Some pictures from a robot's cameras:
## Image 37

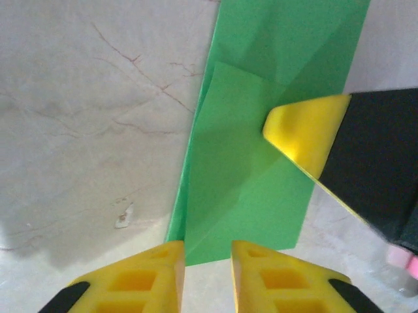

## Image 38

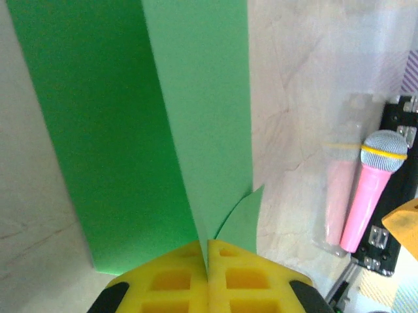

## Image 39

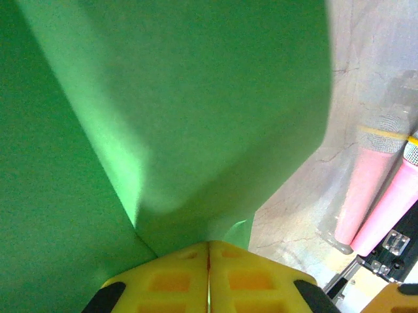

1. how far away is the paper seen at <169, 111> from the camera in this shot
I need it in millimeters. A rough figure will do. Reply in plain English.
Roughly 56 mm from the viewpoint.
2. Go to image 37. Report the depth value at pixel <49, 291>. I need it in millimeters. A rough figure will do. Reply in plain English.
Looks like 95 mm.
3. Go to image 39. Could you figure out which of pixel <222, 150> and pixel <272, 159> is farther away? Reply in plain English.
Pixel <272, 159> is deeper.
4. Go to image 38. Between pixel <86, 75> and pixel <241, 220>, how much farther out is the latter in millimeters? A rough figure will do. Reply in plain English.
77 mm.
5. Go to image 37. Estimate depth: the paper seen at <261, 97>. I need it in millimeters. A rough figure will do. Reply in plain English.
About 124 mm from the camera.
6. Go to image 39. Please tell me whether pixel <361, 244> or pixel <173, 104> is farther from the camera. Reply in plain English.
I'd go with pixel <361, 244>.
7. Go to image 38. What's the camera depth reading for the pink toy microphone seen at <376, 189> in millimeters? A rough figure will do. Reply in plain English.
Approximately 342 mm.
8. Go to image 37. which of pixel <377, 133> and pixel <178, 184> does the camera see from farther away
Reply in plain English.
Probably pixel <178, 184>.
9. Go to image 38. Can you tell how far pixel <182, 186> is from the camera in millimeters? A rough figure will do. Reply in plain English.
I'd estimate 94 mm.
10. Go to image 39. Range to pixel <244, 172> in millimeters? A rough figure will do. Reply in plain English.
I'd say 85 mm.
